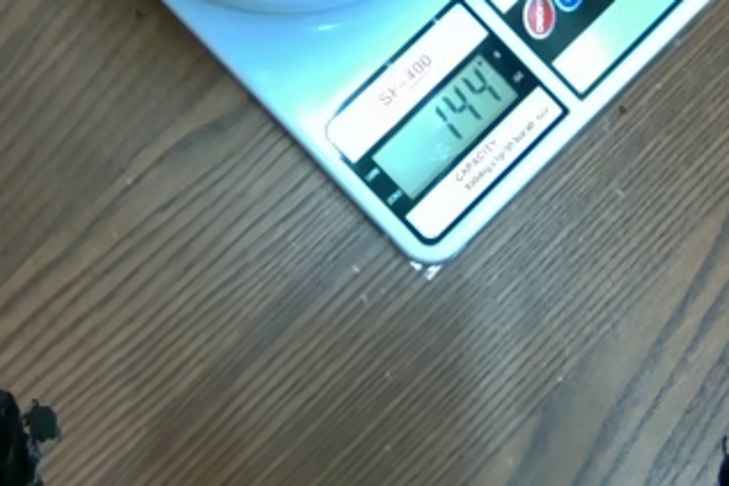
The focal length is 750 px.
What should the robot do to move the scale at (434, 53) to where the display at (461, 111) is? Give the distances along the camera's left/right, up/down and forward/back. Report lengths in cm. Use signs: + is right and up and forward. [+0.9, -2.0, -0.1]
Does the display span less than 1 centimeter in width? No
